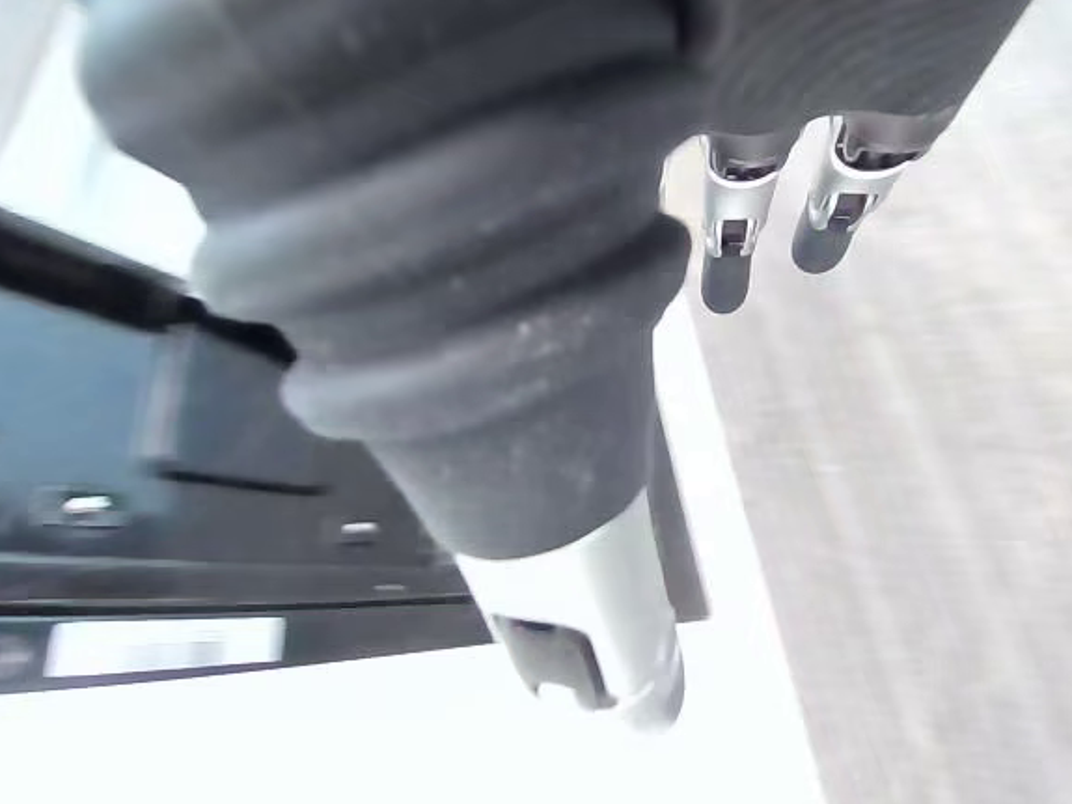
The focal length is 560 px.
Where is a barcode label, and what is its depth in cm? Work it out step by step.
Location: (86, 648)
Edges: (164, 620), (165, 670)
Size in pixels = √((165 - 164)² + (670 - 620)²) = 50 px
Real size ≈ 1.2 cm
Distance from the camera = focal length × real size / size in pixels = 560 × 1.2 / 50 = 13.4 cm
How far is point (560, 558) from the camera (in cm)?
7.2
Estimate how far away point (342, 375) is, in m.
0.061
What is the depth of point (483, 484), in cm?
6.6
